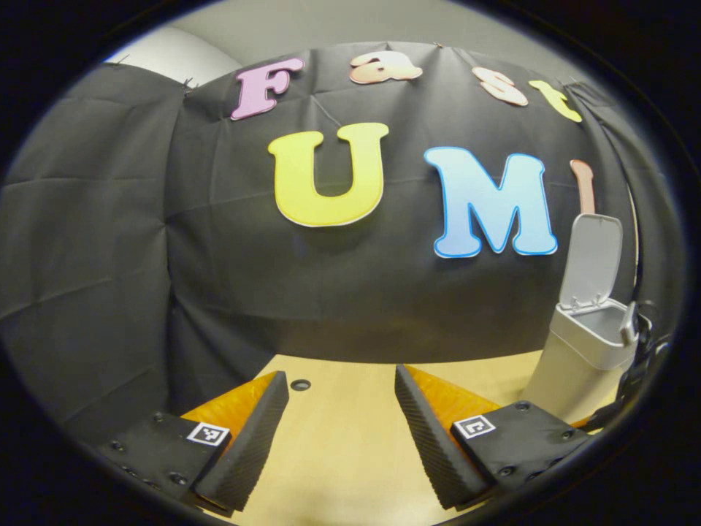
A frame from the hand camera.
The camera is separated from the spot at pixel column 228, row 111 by 601 millimetres.
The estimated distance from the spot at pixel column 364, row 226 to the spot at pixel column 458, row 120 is 461 millimetres.
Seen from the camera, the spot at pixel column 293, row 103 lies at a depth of 564 millimetres.
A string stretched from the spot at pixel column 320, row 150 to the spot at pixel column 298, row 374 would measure 721 millimetres.
